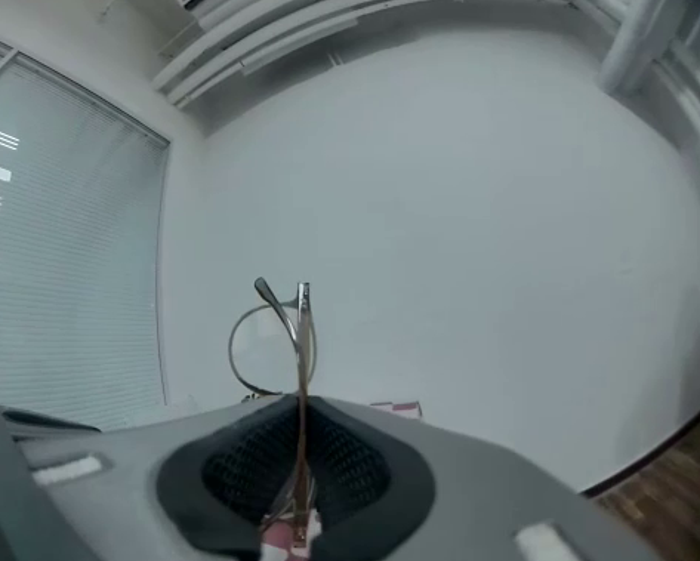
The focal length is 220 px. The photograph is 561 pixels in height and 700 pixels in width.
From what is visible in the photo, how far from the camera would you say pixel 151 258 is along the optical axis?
792 millimetres

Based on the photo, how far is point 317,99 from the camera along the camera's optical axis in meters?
1.087

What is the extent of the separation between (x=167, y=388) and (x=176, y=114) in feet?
5.575

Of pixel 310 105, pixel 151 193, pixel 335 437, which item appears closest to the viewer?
pixel 335 437

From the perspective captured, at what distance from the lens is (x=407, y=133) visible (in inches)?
36.74

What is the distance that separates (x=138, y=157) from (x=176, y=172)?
0.835 feet

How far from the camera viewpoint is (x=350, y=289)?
2.927 feet

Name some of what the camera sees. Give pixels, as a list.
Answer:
- glasses [304, 350]

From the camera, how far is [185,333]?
88.8 centimetres

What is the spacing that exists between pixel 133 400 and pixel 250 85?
2.117 metres

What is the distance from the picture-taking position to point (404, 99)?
96.4 centimetres

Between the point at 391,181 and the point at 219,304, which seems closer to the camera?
the point at 391,181

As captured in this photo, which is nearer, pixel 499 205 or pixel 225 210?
pixel 499 205

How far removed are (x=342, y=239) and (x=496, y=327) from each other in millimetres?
676

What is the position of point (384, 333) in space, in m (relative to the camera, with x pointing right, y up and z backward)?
(0.131, -0.199, -0.838)

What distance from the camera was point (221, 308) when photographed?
1.017m

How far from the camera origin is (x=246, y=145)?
3.792 ft

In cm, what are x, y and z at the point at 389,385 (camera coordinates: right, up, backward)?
(15.9, -39.0, -80.1)
